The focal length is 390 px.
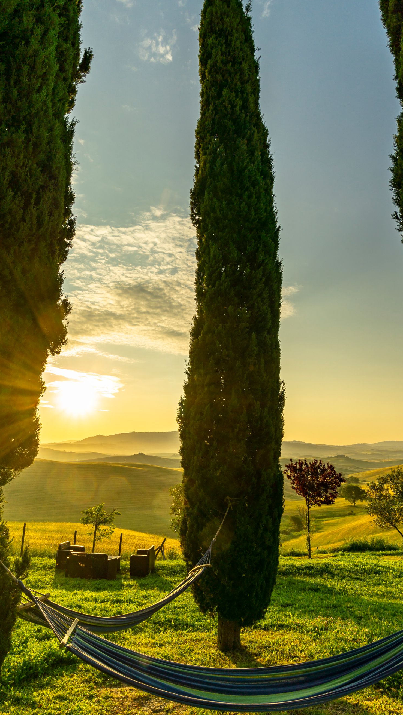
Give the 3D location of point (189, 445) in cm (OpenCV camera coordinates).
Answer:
(-16, 139, 614)

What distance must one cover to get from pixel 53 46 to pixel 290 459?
1707cm

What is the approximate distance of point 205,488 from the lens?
583 centimetres

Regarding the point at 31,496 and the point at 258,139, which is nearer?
the point at 258,139

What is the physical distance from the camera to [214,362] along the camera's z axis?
6054 millimetres

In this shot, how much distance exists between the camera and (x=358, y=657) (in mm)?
3006

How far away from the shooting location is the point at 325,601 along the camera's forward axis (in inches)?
347

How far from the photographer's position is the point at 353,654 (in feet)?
9.90

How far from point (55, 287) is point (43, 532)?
2047cm

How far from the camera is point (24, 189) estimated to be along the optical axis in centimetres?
346

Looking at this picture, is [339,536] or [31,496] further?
[31,496]

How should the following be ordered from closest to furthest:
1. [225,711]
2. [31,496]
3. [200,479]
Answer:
[225,711] → [200,479] → [31,496]

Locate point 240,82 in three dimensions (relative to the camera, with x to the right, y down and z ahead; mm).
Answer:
(710, -4786, 6989)

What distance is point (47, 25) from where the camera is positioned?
3.67 meters

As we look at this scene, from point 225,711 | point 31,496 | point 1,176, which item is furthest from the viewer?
point 31,496

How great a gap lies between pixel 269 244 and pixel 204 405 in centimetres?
278

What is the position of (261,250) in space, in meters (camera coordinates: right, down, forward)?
(0.97, -1.68, 6.25)

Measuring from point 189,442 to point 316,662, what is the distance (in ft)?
11.5

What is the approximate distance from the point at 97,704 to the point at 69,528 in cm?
2003

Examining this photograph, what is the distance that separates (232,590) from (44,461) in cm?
7591

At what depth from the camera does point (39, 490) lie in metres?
56.0

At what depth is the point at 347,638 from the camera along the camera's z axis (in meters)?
6.36

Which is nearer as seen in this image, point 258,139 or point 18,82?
point 18,82
